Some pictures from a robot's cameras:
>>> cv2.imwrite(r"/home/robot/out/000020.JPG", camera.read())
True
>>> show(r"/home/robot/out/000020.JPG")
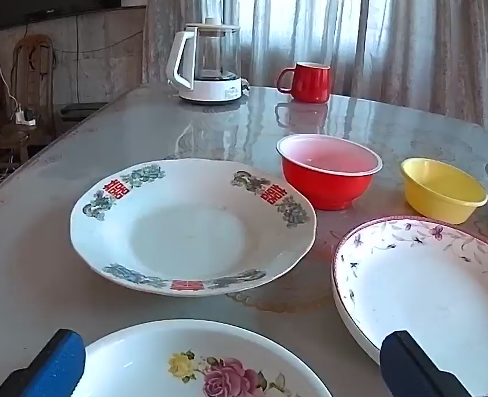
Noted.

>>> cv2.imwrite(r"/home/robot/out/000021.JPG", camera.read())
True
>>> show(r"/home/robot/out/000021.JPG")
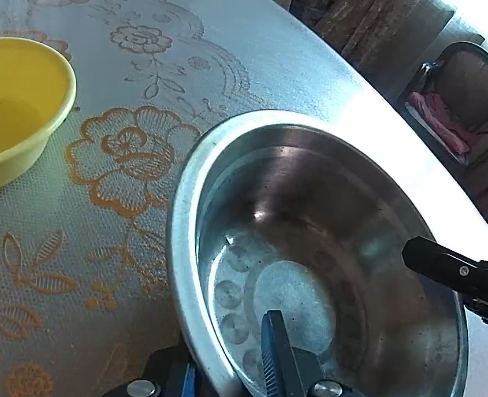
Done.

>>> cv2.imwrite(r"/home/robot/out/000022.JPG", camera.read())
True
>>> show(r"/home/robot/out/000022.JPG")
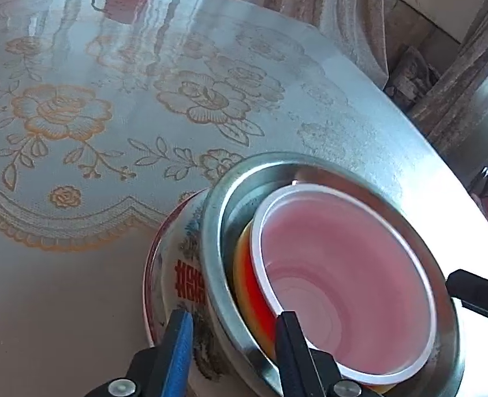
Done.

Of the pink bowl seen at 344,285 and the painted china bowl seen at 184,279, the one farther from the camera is the pink bowl.
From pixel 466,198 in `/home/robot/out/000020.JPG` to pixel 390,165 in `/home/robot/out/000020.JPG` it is 142 mm.
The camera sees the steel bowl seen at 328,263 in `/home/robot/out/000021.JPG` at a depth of 199 mm.
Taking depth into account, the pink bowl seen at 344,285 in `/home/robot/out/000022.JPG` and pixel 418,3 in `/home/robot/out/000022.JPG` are 2810 mm apart.
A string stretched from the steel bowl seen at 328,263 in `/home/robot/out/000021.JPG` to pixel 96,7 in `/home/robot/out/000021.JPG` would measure 331 mm.
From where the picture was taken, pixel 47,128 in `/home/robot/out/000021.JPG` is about 146 mm away.
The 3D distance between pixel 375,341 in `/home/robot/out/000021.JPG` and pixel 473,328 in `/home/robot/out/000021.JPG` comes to 139 mm.
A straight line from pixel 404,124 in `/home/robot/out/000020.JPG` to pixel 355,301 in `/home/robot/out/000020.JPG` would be 602 mm long.
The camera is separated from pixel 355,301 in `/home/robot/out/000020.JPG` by 240 mm.
